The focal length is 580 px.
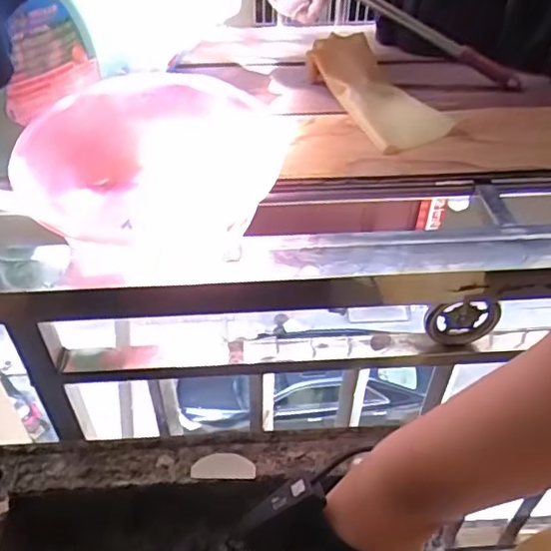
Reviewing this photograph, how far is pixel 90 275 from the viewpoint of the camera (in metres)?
0.633

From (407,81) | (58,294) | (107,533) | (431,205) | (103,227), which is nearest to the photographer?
(58,294)

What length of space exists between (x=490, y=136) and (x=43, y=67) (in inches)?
23.85

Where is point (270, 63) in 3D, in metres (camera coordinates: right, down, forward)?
(-0.009, -0.362, 0.998)

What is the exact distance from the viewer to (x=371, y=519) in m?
0.429

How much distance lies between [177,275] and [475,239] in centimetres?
34.8

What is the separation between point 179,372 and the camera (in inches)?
28.84

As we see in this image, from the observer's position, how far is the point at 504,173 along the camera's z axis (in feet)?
2.545

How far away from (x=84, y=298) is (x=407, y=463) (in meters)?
0.379

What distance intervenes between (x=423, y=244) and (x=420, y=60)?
1.629 feet

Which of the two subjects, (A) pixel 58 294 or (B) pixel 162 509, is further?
(B) pixel 162 509

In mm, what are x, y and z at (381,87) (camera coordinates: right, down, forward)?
(165, -291, 906)

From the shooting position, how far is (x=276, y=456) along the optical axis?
79.8 cm

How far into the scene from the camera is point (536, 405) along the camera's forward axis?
0.345m

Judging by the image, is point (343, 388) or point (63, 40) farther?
point (343, 388)

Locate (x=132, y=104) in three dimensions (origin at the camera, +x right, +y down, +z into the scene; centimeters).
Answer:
(-19.5, -23.3, 79.5)

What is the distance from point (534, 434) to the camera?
0.343m

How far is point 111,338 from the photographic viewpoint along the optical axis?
43.25 inches

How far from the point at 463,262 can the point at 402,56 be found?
558 mm

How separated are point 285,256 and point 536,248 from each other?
0.290m

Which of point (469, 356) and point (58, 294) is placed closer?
point (58, 294)

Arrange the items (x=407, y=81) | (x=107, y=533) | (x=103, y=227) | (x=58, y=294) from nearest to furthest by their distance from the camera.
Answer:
1. (x=58, y=294)
2. (x=103, y=227)
3. (x=107, y=533)
4. (x=407, y=81)

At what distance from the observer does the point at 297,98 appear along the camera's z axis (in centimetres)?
91.3
